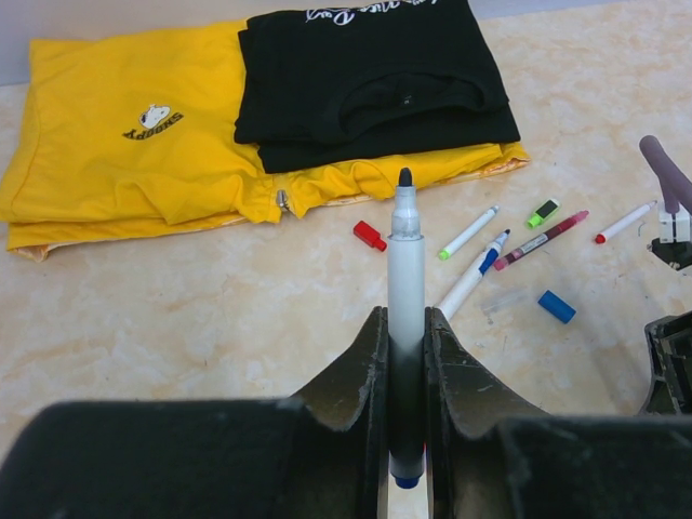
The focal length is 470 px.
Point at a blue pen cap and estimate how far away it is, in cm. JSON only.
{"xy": [551, 303], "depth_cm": 40.3}
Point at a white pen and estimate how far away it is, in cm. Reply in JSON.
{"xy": [488, 215], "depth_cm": 45.1}
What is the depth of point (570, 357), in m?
0.394
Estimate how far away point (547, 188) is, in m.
0.477
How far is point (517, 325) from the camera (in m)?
0.405
